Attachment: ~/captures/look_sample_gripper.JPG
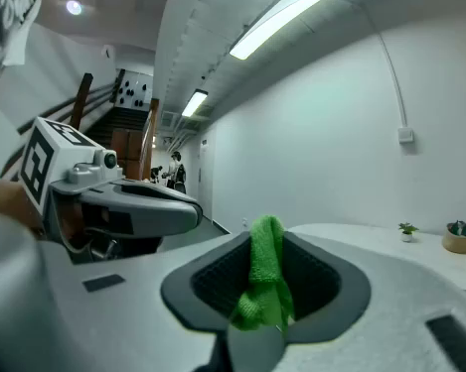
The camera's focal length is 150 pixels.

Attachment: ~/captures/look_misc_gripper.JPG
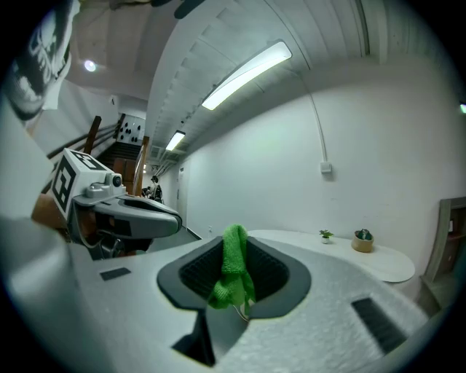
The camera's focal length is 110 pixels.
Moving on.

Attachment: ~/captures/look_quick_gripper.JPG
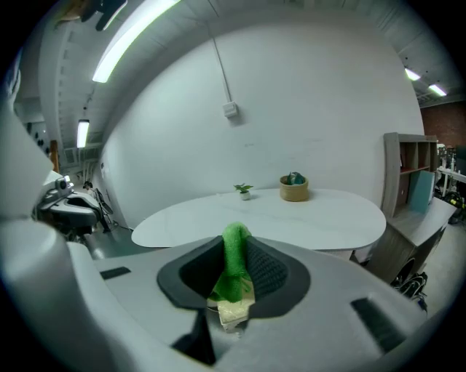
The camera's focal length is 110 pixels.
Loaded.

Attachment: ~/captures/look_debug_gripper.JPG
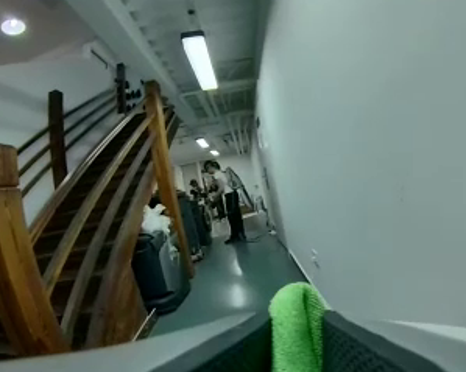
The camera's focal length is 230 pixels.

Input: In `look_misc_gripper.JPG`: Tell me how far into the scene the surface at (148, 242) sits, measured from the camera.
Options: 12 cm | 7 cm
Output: 12 cm
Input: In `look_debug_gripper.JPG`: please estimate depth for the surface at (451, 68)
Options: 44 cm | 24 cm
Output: 24 cm
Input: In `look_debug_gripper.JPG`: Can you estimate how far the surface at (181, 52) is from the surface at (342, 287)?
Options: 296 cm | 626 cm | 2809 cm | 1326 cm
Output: 296 cm
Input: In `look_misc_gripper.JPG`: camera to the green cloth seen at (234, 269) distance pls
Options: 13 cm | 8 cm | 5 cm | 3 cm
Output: 8 cm
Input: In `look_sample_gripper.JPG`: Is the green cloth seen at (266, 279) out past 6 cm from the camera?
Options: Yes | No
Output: Yes
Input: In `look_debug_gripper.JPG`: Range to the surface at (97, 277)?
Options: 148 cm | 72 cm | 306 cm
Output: 148 cm
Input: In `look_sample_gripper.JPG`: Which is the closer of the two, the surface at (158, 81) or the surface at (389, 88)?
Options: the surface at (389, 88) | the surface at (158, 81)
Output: the surface at (389, 88)
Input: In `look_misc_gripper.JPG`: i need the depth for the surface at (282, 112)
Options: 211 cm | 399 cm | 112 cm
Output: 112 cm
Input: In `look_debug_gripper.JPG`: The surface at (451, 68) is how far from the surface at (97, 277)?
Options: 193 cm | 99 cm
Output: 193 cm
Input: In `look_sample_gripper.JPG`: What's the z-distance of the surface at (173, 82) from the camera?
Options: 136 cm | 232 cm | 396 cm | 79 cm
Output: 232 cm
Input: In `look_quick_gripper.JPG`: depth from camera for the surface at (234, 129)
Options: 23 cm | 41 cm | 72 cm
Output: 72 cm
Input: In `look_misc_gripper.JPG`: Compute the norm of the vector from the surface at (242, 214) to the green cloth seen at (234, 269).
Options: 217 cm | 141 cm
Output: 141 cm
